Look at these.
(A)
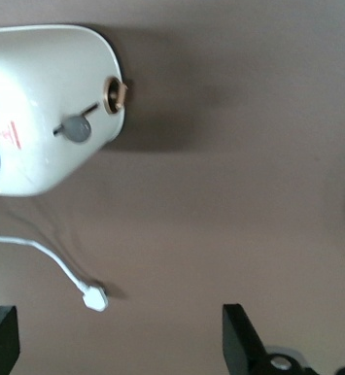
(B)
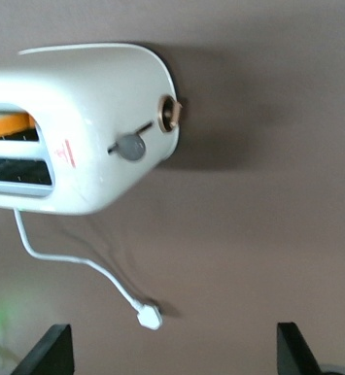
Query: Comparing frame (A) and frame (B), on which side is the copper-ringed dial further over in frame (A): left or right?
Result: Left.
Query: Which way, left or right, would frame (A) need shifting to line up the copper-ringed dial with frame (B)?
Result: Right.
